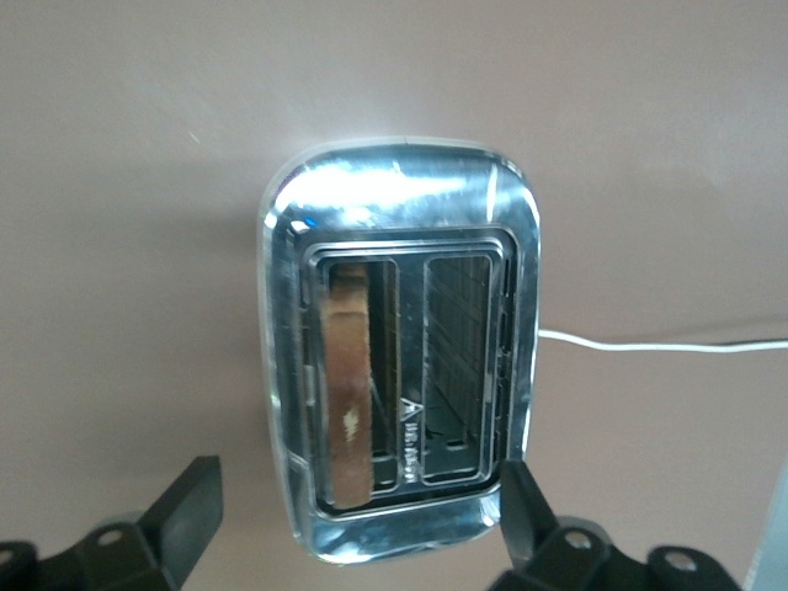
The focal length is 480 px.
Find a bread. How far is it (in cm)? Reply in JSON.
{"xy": [346, 382], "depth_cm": 22.4}
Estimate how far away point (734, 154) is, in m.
0.48
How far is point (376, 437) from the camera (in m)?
0.28
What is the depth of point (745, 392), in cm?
57.6
